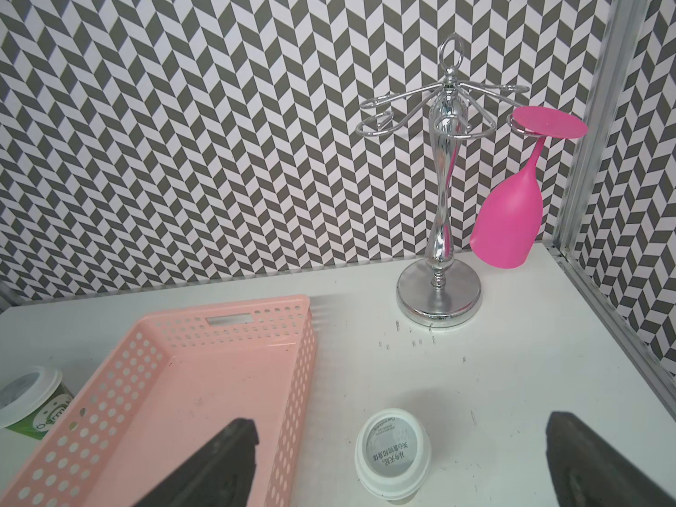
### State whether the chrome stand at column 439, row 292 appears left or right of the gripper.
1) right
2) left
1

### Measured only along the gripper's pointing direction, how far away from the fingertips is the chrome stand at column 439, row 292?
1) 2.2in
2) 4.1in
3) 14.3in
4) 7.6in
3

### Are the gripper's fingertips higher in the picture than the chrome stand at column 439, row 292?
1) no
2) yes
1

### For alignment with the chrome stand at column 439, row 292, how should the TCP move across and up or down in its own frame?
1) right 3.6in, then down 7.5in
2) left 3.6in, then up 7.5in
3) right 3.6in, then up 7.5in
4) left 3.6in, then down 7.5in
1

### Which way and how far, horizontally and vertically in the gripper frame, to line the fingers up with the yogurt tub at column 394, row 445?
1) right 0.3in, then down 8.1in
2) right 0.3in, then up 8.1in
1

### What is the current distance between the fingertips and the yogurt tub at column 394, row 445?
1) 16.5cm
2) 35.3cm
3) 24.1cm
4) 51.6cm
3

